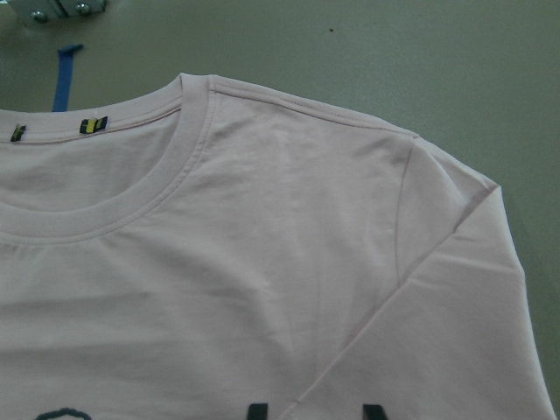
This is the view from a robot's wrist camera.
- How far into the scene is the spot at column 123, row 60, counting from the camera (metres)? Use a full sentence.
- Along the camera's viewing axis, the spot at column 123, row 60 is 0.281 metres out.
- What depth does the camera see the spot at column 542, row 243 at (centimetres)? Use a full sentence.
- The distance between the lens and the spot at column 542, row 243 is 20.2 centimetres.
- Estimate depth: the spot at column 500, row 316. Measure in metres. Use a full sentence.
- The camera is separated from the spot at column 500, row 316 by 0.188 metres.
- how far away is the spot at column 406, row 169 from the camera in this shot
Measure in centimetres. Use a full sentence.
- Looking through the camera, the spot at column 406, row 169 is about 22.3 centimetres away.
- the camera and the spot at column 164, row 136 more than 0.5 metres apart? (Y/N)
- N
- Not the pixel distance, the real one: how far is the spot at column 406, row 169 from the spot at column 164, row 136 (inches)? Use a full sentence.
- Between the spot at column 406, row 169 and the spot at column 164, row 136, the distance is 5.7 inches.
